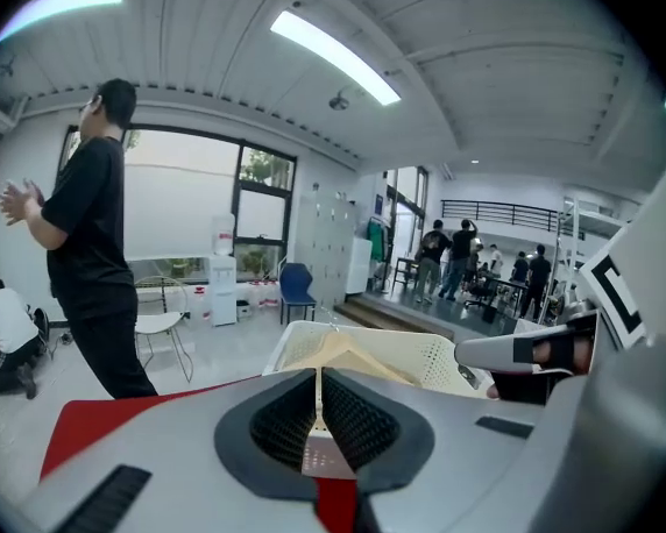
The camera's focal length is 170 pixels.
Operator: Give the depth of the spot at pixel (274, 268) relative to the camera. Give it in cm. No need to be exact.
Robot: Approximately 297 cm.
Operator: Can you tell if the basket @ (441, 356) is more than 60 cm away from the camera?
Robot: No
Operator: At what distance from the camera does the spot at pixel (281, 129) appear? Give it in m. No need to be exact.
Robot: 2.21 m from the camera.
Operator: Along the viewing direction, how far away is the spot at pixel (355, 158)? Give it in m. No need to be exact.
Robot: Approximately 3.31 m.
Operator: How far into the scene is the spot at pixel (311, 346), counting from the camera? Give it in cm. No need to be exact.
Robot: That's 35 cm.
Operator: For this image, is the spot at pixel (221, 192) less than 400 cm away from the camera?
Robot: Yes
